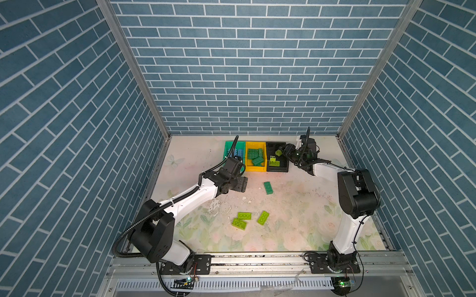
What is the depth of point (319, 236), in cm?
82.9
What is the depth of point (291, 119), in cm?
118.2
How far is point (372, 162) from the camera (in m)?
0.974
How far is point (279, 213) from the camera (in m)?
0.900
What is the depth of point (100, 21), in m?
0.707
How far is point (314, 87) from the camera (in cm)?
100.4
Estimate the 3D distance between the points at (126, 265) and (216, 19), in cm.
109.2
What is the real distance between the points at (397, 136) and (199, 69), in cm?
97.5
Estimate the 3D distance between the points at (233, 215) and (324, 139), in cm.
78.8
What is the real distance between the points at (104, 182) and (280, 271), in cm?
78.9
